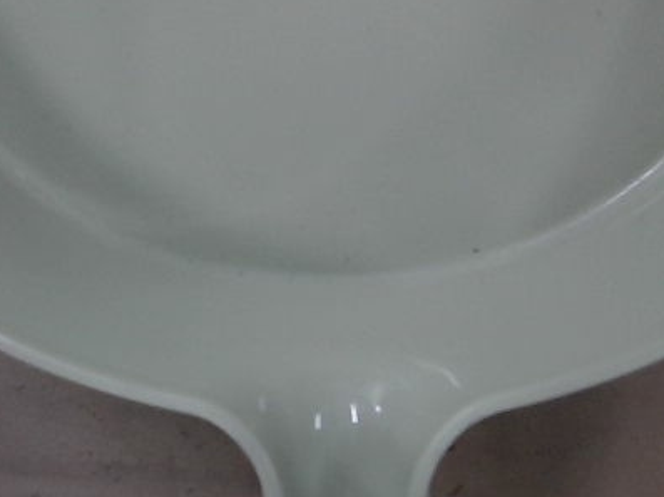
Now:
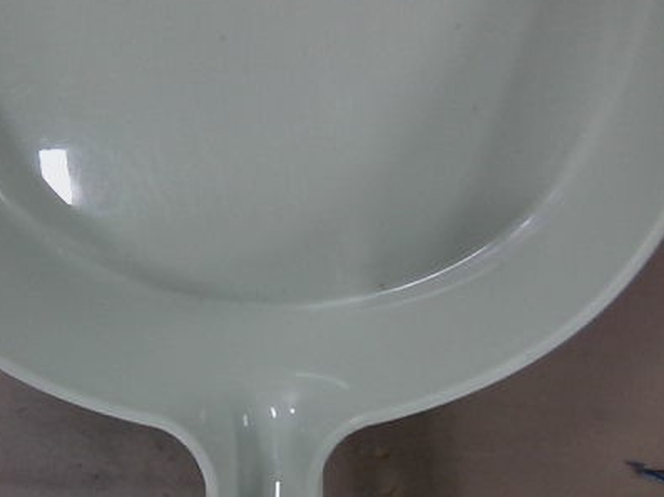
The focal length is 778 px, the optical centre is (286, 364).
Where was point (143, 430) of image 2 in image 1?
[164, 414]
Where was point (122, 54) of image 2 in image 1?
out of view
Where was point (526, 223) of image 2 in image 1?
[644, 167]
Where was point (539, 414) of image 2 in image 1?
[638, 401]
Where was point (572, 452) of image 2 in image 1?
out of view
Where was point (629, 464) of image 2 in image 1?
out of view
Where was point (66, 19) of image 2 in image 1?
out of view
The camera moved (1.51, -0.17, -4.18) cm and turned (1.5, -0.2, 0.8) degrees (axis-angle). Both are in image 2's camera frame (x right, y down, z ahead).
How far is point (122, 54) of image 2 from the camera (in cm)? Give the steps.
Same point in image 1: out of view, so can't triangulate
Depth ≈ 22.5 cm
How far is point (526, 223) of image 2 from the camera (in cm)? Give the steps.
Same point in image 1: (644, 167)
Lens distortion: small
With the camera's turn undone = (644, 167) rotated by (-1.5, 0.2, -0.8) degrees = (642, 183)
Shift in x = 642 - 526 = 116 px
Pixels from centre = 642 - 286 = 356 px
Depth = (focal length × move right - pixels from centre × move ahead) / shift = (778 × 1.51 - 356 × (-4.18)) / 116 = (1174.78 - (-1488.08)) / 116 = 2662.86 / 116 = 23.0 cm
